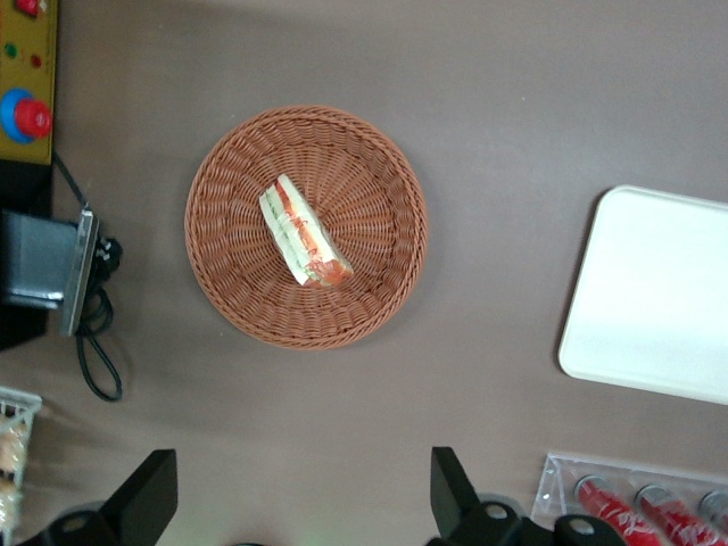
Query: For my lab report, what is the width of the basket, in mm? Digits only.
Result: 292
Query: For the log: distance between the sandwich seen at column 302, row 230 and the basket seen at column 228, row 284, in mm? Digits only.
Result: 146
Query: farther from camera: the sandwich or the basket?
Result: basket
